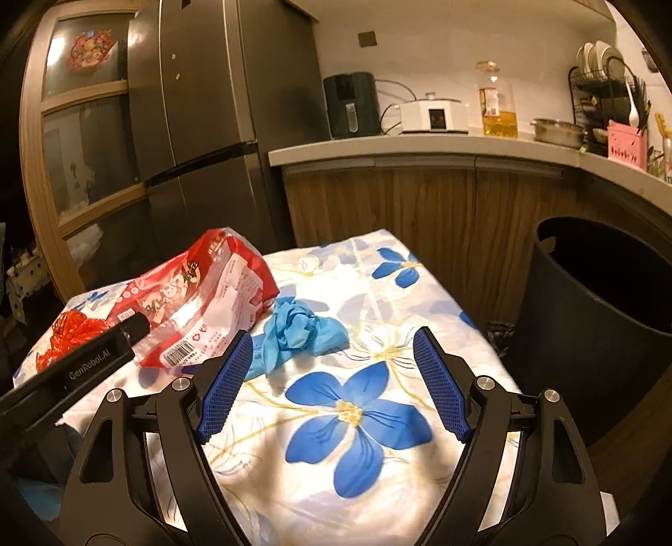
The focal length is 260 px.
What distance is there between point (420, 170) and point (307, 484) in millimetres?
728

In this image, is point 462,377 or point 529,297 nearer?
point 462,377

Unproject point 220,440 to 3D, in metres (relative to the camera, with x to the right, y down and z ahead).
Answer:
(-0.074, 0.115, 0.128)

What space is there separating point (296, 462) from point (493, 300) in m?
0.86

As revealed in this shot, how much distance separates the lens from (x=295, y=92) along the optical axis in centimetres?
87.6

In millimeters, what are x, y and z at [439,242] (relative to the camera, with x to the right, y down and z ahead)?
(326, -76, 738)

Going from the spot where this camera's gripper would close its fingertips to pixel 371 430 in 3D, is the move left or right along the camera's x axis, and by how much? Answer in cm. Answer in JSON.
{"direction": "right", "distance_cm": 2.3}

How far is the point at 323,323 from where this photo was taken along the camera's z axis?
20.9cm

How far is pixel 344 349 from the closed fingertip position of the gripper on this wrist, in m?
0.09

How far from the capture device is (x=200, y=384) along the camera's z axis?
7.4 cm

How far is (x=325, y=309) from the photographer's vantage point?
27.3 cm

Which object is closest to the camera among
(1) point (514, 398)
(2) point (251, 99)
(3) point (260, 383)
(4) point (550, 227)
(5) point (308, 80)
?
(1) point (514, 398)

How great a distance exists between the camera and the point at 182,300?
0.21 metres

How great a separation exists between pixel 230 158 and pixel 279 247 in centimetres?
35.2

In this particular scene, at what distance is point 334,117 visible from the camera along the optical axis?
36.39 inches

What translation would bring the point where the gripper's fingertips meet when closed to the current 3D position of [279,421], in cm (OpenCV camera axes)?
(-3.6, 6.4, 1.4)

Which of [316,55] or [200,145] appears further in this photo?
[316,55]

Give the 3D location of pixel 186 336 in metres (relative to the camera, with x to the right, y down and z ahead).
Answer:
(-0.123, 0.058, 0.185)

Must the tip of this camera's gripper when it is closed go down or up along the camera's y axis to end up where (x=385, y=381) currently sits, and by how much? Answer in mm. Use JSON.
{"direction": "down", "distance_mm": 48}

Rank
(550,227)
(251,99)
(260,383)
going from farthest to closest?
(251,99), (550,227), (260,383)

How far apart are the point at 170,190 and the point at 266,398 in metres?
1.04

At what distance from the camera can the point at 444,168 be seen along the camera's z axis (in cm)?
62.7

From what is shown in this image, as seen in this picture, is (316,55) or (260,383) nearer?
(260,383)

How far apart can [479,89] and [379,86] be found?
487 millimetres

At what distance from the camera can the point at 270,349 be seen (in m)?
0.16

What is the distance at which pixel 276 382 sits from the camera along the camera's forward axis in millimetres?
172

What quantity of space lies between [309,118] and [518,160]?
0.86m
